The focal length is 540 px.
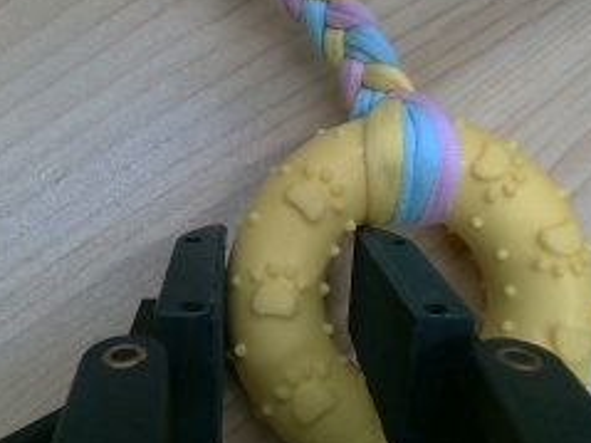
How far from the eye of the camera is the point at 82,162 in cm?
11.5

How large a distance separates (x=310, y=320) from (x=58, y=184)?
2.64 inches

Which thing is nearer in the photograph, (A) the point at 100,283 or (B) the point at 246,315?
(B) the point at 246,315

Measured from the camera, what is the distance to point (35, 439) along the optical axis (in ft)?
0.20

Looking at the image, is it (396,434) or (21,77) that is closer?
(396,434)

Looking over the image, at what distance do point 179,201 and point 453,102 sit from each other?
6.8 cm

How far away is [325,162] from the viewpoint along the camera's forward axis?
0.08 m

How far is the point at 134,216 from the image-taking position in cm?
11.4

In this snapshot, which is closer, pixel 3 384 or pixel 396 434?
pixel 396 434

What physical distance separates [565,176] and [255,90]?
7.4 cm

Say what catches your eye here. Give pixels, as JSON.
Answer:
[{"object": "yellow rubber ring toy", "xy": [295, 352]}]

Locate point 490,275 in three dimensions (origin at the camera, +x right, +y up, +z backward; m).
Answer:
(0.032, -0.009, -0.092)

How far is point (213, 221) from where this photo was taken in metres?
0.12

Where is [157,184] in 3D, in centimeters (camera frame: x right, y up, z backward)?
(-3.1, 0.8, -11.7)

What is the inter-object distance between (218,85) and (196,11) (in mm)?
20

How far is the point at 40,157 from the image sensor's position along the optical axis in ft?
0.38

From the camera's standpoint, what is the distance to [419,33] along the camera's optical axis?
0.13 metres

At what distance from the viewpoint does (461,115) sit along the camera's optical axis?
131 mm
